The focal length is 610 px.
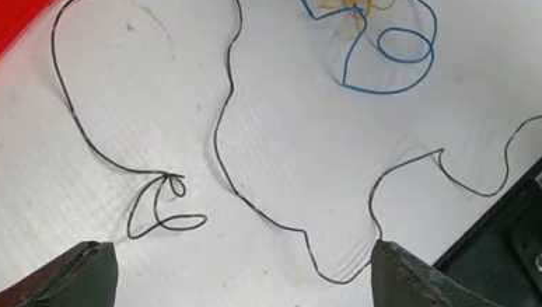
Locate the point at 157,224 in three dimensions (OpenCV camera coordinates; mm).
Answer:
(-63, 40, 332)

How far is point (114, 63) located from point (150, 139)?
47mm

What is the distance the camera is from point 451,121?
17.80 inches

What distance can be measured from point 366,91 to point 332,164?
2.35 inches

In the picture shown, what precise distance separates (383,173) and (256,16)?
13.3 cm

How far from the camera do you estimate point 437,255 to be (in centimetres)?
42.3

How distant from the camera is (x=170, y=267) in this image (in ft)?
1.095

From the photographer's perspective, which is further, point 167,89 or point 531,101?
point 531,101

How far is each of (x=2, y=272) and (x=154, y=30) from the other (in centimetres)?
16.0

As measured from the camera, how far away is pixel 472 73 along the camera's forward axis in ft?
1.547

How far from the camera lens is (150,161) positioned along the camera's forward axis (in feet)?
1.119

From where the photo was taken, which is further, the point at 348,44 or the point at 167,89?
the point at 348,44

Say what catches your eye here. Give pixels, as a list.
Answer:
- black cable (217,126)

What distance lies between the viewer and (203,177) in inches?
13.92

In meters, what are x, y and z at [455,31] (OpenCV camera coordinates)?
(0.140, -0.092, 0.473)

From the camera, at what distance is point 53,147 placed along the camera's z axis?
1.042ft

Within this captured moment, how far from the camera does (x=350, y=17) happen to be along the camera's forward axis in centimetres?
42.8

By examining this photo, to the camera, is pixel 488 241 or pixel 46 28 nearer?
pixel 46 28
